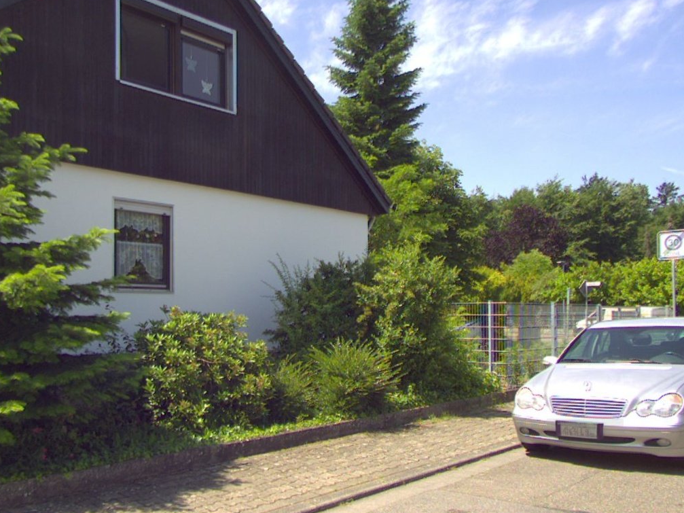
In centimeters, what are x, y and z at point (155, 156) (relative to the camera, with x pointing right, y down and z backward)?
(-269, -141, -955)

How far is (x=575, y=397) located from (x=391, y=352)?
2.86 meters

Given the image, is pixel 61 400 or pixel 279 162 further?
pixel 279 162

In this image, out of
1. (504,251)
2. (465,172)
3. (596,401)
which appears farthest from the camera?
(504,251)

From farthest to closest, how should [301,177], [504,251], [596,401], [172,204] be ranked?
[504,251] → [301,177] → [172,204] → [596,401]

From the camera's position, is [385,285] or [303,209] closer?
[385,285]

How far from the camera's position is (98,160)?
8750 millimetres

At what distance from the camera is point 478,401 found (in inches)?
426

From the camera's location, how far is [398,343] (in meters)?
9.95

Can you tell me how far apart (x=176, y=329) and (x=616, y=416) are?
4.59m

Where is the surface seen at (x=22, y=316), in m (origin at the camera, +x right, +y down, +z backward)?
(-2.79, 0.50, -5.51)

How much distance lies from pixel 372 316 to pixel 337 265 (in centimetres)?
108

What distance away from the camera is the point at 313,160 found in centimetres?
1235

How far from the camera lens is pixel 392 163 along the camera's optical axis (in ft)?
73.3

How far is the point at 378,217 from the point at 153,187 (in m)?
7.99

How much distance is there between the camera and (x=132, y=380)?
7.76 metres

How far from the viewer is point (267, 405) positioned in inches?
326

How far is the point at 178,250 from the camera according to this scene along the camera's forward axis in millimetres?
9964

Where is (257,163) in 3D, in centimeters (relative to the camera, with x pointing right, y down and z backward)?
(-140, -149, -1123)

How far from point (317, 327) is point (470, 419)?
2410 millimetres

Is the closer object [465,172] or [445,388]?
[445,388]

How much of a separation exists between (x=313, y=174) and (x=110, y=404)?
6.52 meters

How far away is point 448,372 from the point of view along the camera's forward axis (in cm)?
1074
